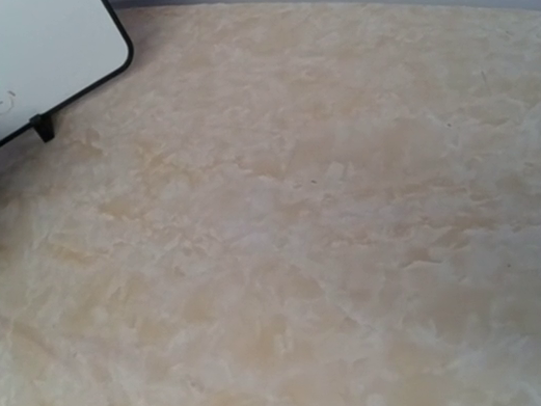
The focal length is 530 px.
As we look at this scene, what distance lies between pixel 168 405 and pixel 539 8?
462 mm

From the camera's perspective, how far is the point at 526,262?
32.9cm

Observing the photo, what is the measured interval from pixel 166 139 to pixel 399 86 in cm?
21.6

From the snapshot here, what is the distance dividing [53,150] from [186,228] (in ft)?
0.687

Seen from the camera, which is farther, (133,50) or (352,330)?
(133,50)

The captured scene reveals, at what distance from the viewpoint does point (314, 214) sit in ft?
1.306

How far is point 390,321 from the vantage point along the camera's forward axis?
0.337 meters

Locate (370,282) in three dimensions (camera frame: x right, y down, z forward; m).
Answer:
(0.068, 0.054, 0.356)

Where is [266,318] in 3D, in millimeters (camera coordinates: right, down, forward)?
(-3, 80, 364)

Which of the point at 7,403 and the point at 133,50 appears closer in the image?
the point at 7,403

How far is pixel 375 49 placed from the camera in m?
0.472

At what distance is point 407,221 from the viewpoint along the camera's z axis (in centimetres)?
37.2

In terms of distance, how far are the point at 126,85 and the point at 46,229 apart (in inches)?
7.08

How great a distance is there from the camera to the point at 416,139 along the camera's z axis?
1.332 feet

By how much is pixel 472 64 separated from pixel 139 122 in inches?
12.44

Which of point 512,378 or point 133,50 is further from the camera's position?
point 133,50

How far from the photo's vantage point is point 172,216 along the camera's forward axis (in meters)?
0.437

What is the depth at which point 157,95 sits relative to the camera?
20.79 inches

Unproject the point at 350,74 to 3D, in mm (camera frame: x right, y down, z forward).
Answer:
(71, -115, 463)

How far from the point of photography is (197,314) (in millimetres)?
381

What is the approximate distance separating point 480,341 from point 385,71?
0.810ft
